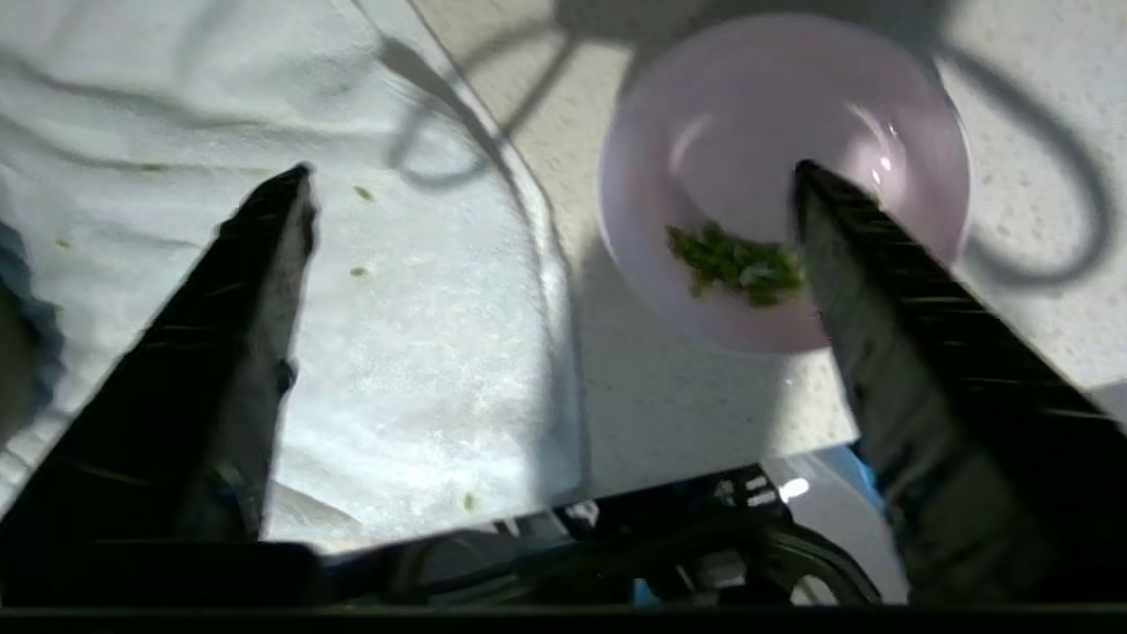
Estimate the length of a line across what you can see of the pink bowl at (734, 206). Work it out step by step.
Actual span ≈ 12.5 cm
Edge pixels: (626, 278), (934, 73)
Span in the image = sqrt((934 - 626)^2 + (278 - 73)^2) = 370 px
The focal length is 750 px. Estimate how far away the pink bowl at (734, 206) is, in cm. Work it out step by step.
Depth = focal length * actual span / span in the image = 750 * 12.5 / 370 = 25.3 cm
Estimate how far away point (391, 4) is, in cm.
29.5
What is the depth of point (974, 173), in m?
0.269
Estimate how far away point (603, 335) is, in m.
0.342
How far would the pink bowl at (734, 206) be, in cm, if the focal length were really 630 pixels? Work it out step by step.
Depth = focal length * actual span / span in the image = 630 * 12.5 / 370 = 21.3 cm
